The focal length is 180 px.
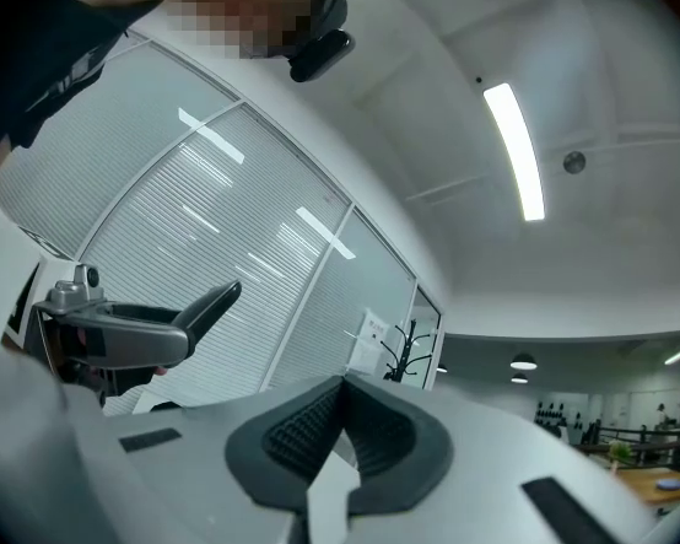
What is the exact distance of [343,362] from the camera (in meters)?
1.194

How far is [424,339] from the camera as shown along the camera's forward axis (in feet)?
6.691

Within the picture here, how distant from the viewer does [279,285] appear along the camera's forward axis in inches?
39.55

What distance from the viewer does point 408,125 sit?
5.673 ft

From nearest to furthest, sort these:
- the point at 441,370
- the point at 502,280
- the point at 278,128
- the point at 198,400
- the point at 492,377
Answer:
the point at 198,400, the point at 278,128, the point at 502,280, the point at 492,377, the point at 441,370

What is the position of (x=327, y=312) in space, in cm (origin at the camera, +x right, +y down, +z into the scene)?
(-8.4, 26.1, 117.1)

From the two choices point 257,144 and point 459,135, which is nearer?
point 257,144

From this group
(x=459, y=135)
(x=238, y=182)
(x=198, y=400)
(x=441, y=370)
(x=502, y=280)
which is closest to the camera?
(x=198, y=400)

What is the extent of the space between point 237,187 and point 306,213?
44.3 centimetres

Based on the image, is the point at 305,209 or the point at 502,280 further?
the point at 502,280

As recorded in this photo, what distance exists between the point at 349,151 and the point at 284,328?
61.96 inches

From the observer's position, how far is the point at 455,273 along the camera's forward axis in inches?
107.70

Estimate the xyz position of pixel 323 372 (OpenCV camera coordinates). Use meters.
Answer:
(-0.109, 0.645, 1.088)

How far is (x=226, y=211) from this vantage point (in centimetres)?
87.3

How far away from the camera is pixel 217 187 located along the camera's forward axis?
851mm

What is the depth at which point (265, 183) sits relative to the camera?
3.364ft

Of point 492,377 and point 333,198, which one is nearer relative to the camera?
point 333,198

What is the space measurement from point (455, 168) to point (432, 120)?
63.7cm

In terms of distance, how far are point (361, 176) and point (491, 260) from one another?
236.0 centimetres

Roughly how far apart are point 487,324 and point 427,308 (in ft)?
2.829

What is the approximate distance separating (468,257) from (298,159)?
9.550 feet

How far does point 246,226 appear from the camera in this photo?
0.933 meters

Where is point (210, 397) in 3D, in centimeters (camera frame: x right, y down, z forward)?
(-63.8, 59.9, 68.2)
